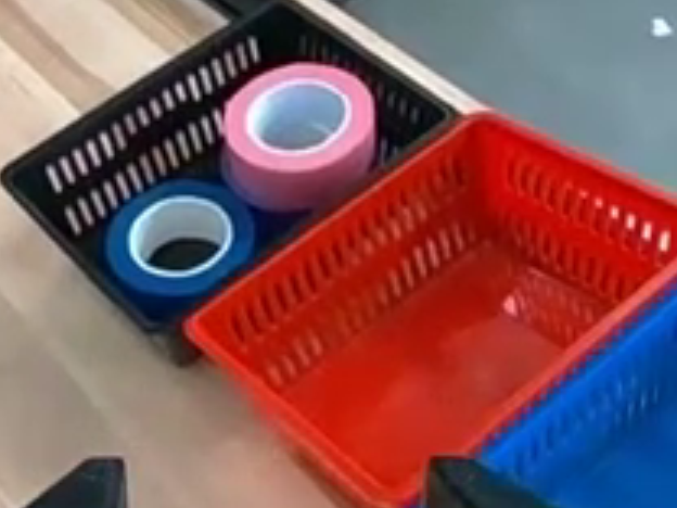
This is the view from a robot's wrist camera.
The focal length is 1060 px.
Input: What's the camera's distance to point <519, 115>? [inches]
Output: Estimated at 67.5 in.
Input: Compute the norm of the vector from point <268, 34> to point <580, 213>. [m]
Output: 0.164 m or so.
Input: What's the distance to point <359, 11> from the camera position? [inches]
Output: About 74.4 in.
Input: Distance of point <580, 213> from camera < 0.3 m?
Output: no
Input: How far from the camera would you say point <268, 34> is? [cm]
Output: Approximately 48.5 cm.
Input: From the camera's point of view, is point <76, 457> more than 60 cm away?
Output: no
